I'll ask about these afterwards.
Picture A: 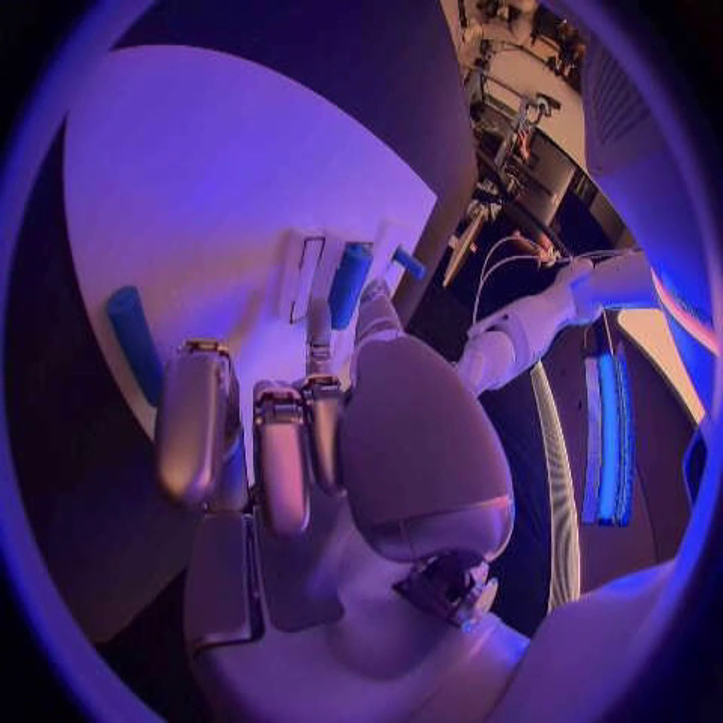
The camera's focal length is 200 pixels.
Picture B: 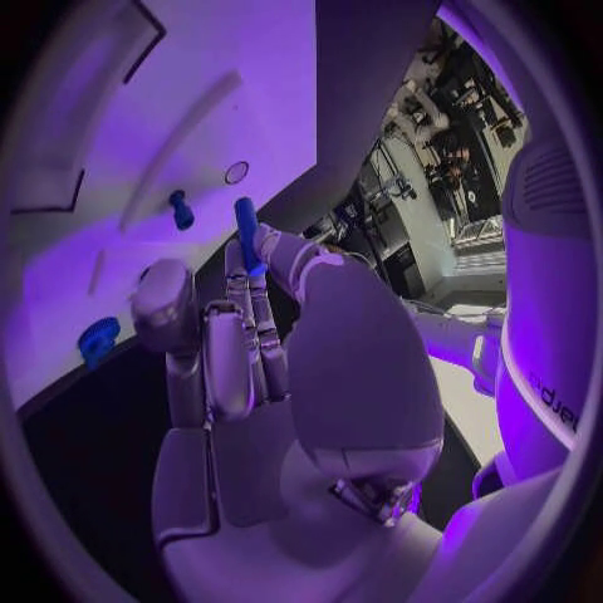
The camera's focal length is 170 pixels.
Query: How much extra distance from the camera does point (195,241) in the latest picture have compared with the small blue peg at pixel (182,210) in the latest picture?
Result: Something like 0.077 m.
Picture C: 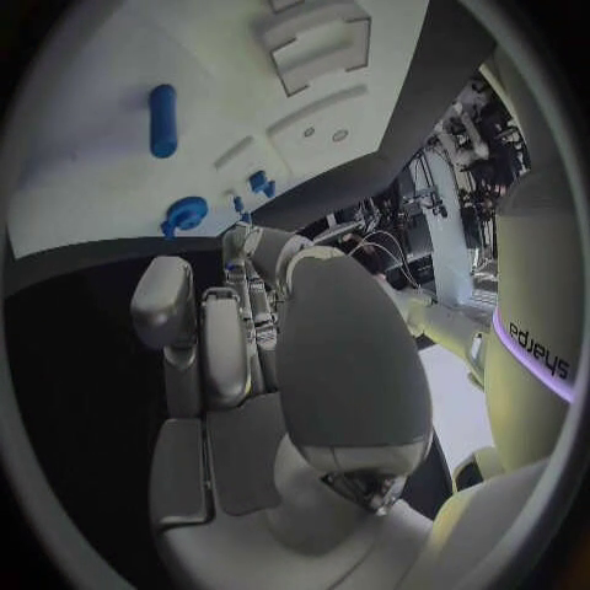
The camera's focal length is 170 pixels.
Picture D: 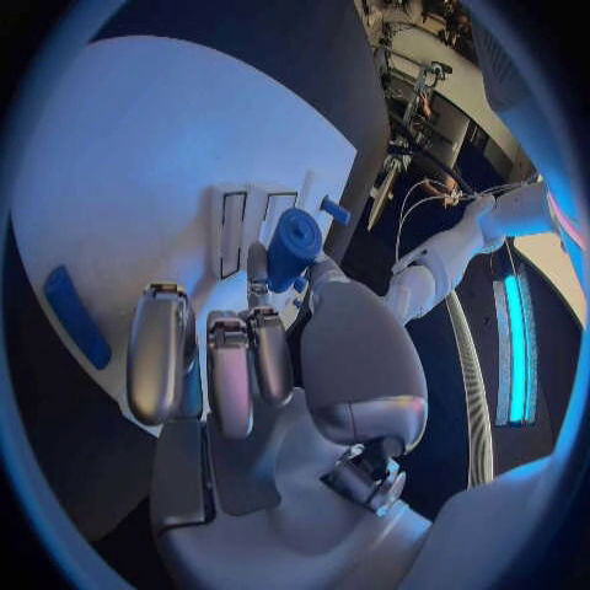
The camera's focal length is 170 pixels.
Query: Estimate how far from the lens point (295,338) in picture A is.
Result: 0.179 m, roughly.
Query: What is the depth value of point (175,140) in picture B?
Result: 0.060 m.
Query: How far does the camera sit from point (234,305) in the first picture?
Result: Close to 0.105 m.
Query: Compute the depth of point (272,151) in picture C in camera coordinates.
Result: The depth is 0.174 m.
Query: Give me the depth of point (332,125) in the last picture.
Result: 0.156 m.
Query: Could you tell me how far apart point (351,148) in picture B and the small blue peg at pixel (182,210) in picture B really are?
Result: They're about 0.258 m apart.
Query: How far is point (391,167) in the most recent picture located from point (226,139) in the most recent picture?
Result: About 1.694 m, straight-line.
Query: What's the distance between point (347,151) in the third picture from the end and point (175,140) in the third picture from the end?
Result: Somewhere around 0.255 m.
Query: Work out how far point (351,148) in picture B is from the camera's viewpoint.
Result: Approximately 0.225 m.
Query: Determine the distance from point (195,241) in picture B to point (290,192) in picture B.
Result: Straight line: 0.155 m.
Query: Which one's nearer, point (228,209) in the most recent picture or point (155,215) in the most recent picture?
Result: I'd say point (155,215) in the most recent picture.
